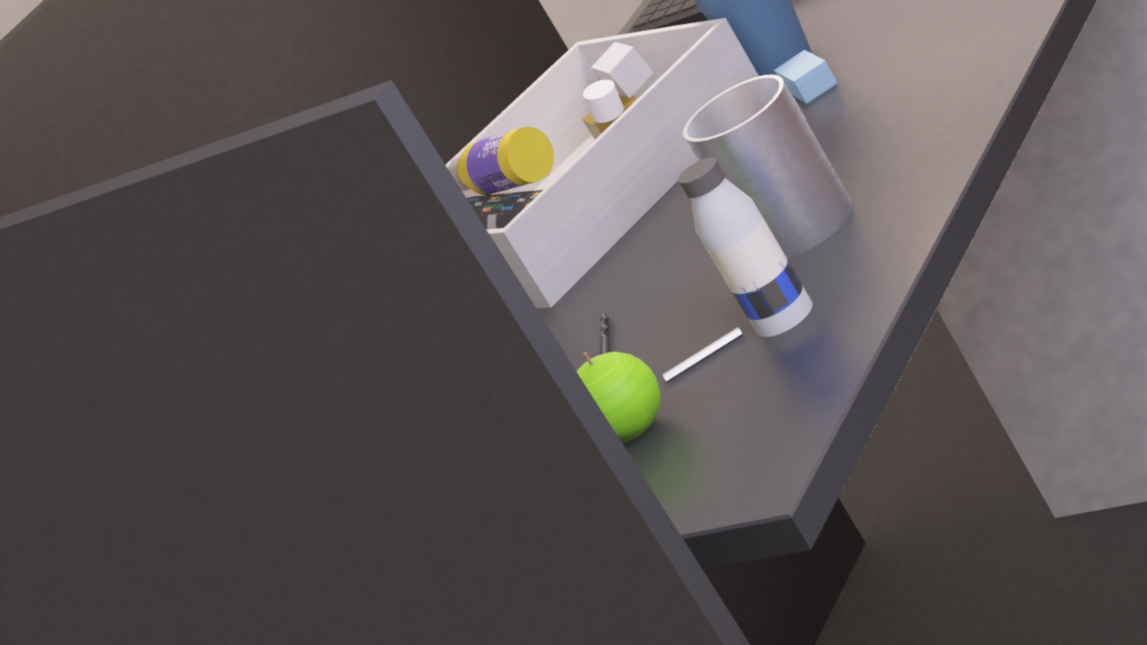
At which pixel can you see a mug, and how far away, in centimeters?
[772,160], 196.7 centimeters

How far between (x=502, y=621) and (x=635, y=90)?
2.589ft

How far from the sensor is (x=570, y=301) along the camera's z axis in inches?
84.71

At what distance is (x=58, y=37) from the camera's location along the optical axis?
2461 millimetres

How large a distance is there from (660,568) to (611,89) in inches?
31.87

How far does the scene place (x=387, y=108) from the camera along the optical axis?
144.4 cm

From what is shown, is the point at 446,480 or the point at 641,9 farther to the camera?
the point at 641,9

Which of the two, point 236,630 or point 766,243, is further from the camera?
point 766,243

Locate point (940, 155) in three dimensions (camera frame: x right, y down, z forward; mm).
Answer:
(272, -123, 2012)

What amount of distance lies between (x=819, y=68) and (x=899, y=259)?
14.64 inches

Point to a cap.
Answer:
[603, 101]

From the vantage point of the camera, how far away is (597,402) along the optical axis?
185.3 cm

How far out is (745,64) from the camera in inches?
90.46

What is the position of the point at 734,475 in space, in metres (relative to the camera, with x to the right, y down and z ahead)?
(0.104, 0.100, 1.762)

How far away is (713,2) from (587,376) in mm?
533

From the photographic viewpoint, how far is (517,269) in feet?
7.08

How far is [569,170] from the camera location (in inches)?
85.73

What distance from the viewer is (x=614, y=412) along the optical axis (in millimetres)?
1852

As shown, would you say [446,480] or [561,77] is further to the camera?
[561,77]
